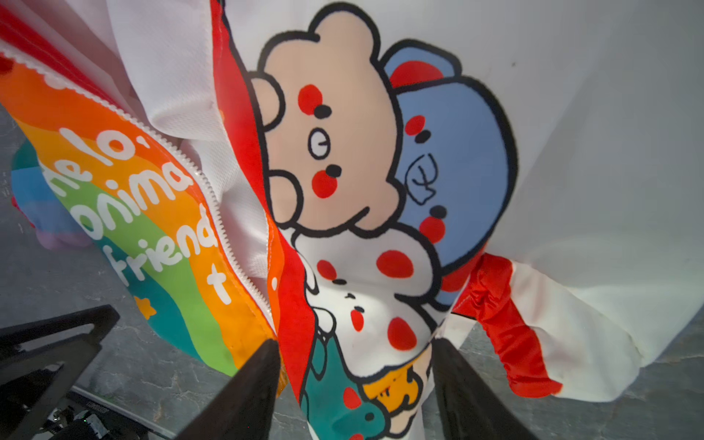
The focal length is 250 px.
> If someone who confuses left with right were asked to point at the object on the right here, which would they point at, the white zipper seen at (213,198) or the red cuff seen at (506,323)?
The white zipper
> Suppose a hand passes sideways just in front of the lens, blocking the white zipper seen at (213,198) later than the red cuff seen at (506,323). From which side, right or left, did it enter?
Right
